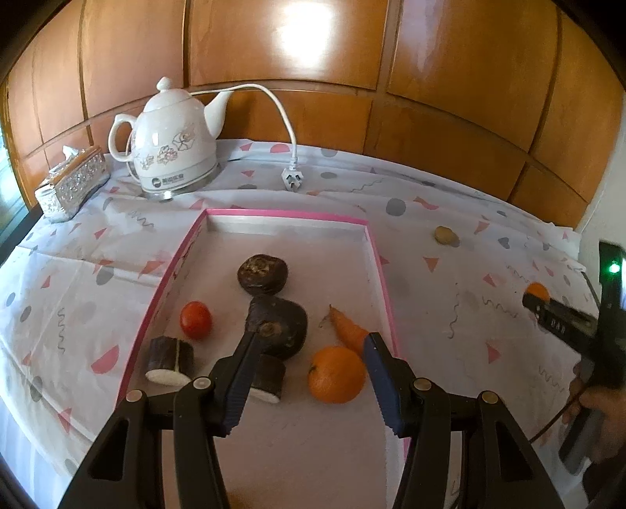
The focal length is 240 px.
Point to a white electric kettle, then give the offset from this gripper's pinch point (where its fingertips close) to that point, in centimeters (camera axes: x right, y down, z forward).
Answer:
[174, 156], offset (-19.7, -20.3, 14.8)

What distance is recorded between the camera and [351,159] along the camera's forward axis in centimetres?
40.2

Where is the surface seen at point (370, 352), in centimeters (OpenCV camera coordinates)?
(2.7, 3.7, 10.3)

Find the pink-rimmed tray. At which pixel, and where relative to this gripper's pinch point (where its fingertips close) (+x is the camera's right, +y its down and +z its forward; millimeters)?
(287, 213), offset (-24, -99, 124)

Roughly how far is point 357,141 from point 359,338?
0.386 m

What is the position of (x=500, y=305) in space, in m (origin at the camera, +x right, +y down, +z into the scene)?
(0.247, 0.043, 0.237)

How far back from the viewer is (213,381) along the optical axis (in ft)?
0.248

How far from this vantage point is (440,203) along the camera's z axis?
37.1 centimetres

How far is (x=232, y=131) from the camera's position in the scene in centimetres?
40.5

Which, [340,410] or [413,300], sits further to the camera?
[413,300]

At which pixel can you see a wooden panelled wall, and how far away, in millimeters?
(313, 78), 324 millimeters

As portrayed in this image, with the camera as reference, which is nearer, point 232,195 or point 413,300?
point 413,300

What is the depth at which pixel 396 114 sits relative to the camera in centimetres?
35.6

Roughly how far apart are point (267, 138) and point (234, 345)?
403 millimetres

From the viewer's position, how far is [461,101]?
300mm

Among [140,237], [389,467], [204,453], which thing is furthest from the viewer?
[140,237]

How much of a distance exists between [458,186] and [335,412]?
48.2 centimetres

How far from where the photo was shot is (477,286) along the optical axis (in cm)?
25.6

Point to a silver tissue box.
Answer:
(72, 181)

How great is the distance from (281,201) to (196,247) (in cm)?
12.3

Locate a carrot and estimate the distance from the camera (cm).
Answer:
(348,330), 17.9 cm

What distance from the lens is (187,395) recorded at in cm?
6.5

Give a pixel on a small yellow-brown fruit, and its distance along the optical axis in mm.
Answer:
(445, 235), 296 mm
